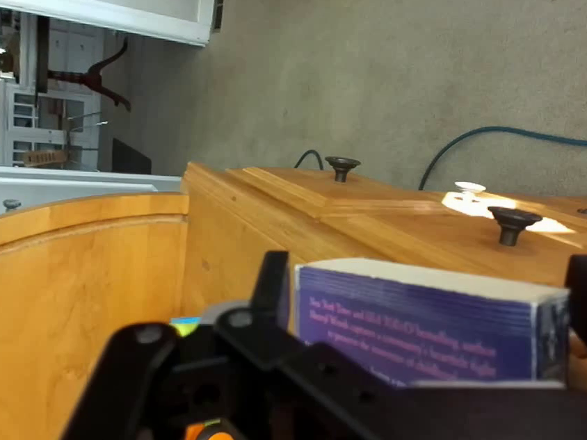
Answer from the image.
Seen from the camera, point [349, 156] lies at a depth of 159.0 centimetres.
The extra depth of point [232, 138] over point [430, 176] is 125.2 centimetres.
The nearer to the camera, of point [185, 60] and the purple book at [401, 324], is the purple book at [401, 324].
In the depth comparison of point [382, 437] and point [183, 363], the closer one is point [382, 437].
Straight-line distance, the purple book at [401, 324] to point [185, 60]: 336.8 centimetres.
